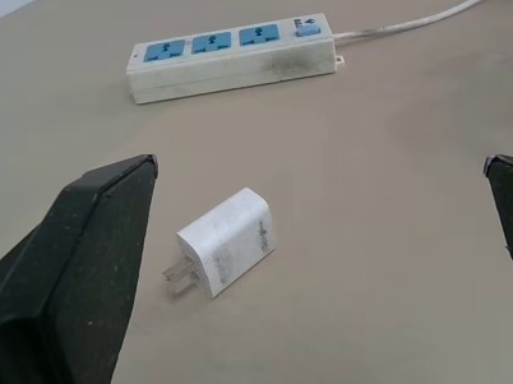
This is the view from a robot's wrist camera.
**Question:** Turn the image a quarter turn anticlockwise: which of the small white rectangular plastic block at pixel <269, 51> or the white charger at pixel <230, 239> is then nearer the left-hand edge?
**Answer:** the small white rectangular plastic block

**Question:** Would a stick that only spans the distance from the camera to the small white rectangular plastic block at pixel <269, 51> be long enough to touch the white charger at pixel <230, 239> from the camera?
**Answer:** yes

